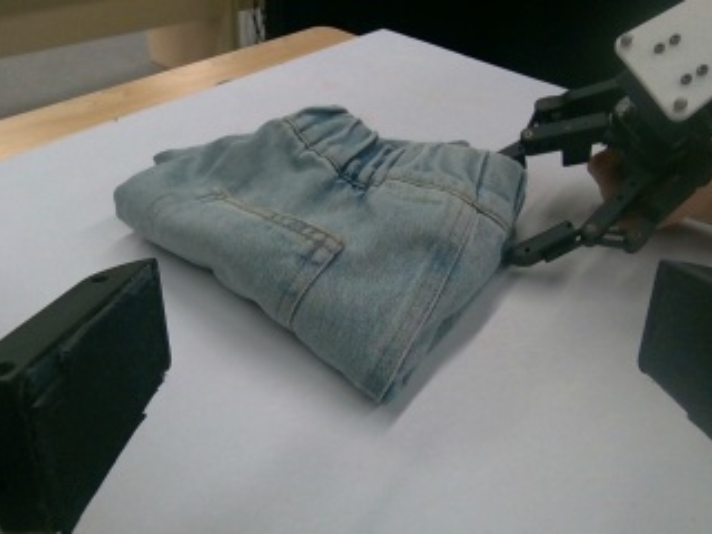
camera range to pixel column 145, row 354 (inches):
3.3
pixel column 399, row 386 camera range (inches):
8.9
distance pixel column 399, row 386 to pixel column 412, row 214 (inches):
3.3
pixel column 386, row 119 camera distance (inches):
17.6
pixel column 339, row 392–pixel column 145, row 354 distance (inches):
6.1
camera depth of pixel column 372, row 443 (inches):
8.3
